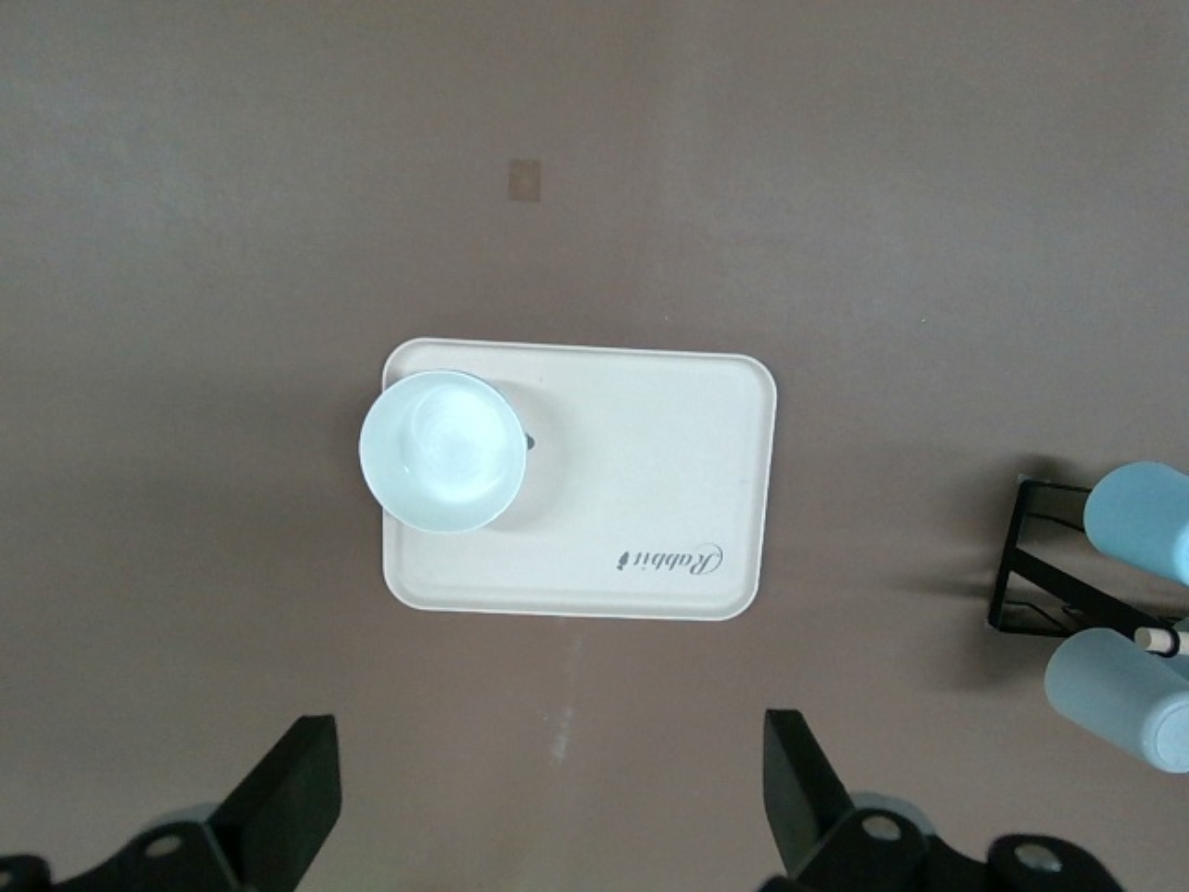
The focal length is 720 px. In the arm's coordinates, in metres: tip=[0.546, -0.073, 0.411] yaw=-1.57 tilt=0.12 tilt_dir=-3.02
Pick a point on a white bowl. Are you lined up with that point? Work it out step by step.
White bowl: pixel (443, 445)
Where the gripper would land: (579, 424)
Offset right in the picture ~ -0.104 m
Offset up in the picture ~ -0.011 m
Picture right, in the arm's axes = (cos(yaw), sin(yaw)) = (cos(-1.57), sin(-1.57)) = (0.001, -1.000)
Picture up, in the arm's axes = (-sin(yaw), cos(yaw)) = (1.000, 0.001)
Move = offset right * picture right + offset up * picture up = -0.104 * (0.001, -1.000) + (-0.011) * (1.000, 0.001) = (-0.011, 0.104) m
Goal = tip + move = (0.546, -0.073) + (-0.011, 0.104) = (0.535, 0.031) m
Distance to move = sqrt((-0.011)**2 + 0.104**2) = 0.105 m
Lined up (within 0.02 m)? 0.105 >= 0.02, so no
